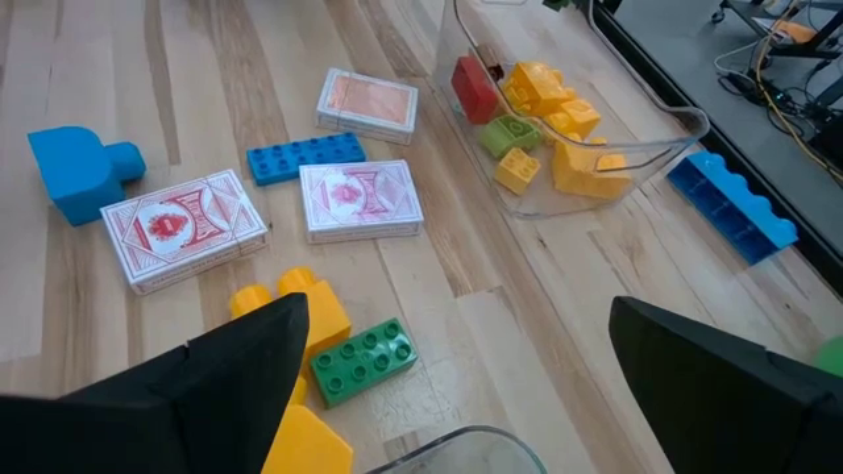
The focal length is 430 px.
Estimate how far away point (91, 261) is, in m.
0.289
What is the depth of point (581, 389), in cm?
31.9
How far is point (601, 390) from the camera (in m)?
0.322
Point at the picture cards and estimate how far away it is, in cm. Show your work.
Position in the image: (358, 202)
Edges: (303, 205), (416, 195)
Apparent size = √((416 − 303)² + (205 − 195)²) = 113 px
Physical size ≈ 9.2 cm
Distance from the camera = focal length × physical size ÷ apparent size = 430 × 9.2 ÷ 113 = 35.0 cm
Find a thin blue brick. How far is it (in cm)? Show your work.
Position in the image: (314, 157)
Edges: (249, 169), (362, 146)
Apparent size = √((362 − 249)² + (169 − 146)²) = 115 px
Physical size ≈ 9.7 cm
Distance from the camera = focal length × physical size ÷ apparent size = 430 × 9.7 ÷ 115 = 36.3 cm
